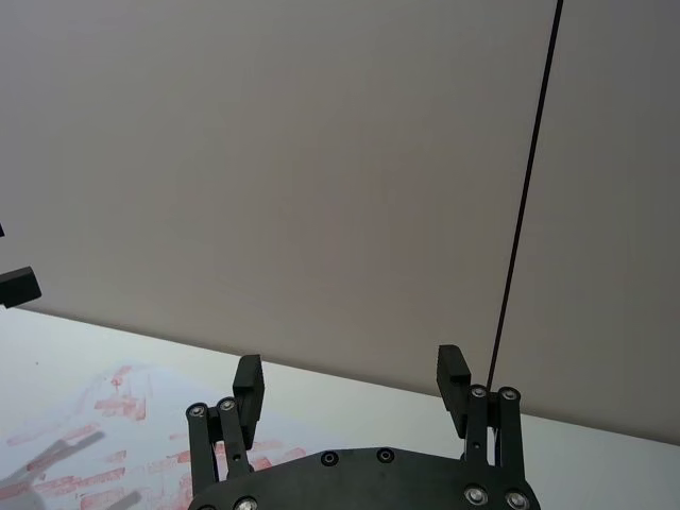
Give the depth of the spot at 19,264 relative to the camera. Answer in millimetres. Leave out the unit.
585
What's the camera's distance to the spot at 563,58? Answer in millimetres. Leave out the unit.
301
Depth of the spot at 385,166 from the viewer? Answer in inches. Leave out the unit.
14.8
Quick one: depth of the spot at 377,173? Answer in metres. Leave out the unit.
0.380
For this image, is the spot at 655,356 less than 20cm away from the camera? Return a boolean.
false
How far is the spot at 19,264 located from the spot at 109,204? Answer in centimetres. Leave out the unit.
21.3
